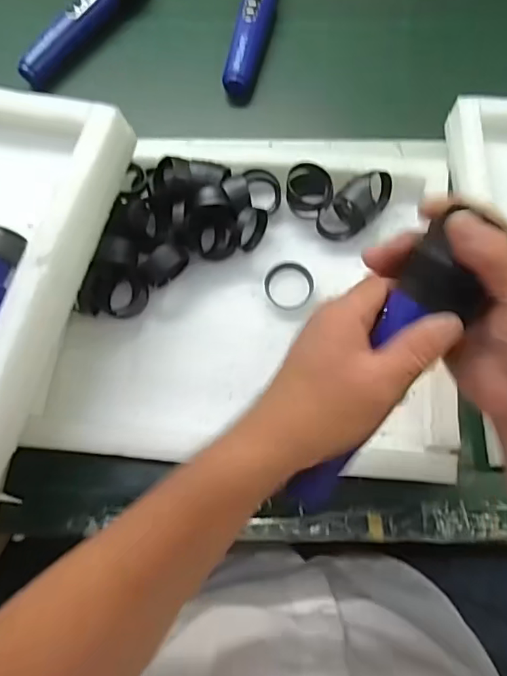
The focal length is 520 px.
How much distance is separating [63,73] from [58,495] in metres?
0.444

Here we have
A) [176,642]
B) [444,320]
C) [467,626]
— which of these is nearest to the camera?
[444,320]

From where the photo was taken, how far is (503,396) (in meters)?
0.276

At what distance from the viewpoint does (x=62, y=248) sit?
37.6 cm

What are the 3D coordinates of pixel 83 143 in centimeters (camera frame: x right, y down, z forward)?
(-12.6, -14.6, 38.3)

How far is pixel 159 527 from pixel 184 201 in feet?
0.917

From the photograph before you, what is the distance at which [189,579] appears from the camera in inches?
12.21

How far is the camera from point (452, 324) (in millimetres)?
270

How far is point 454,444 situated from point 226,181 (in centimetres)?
29.6

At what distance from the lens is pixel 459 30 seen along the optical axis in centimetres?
58.8

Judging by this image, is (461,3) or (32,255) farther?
(461,3)

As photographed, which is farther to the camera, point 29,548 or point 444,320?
point 29,548

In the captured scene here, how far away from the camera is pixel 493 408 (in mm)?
283

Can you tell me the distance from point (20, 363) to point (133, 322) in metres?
0.121

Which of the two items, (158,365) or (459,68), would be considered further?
(459,68)

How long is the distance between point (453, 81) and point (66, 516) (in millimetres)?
623

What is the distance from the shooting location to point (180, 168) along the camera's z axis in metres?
0.456

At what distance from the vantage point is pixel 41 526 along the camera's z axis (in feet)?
1.483

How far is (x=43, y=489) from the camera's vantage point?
0.452 metres

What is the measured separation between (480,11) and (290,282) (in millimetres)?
437

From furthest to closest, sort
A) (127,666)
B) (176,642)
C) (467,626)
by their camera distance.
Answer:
(467,626) > (176,642) > (127,666)

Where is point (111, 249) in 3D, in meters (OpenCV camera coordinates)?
(-0.122, -0.078, 0.452)

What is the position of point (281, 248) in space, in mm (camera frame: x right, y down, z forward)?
(27, -86, 480)
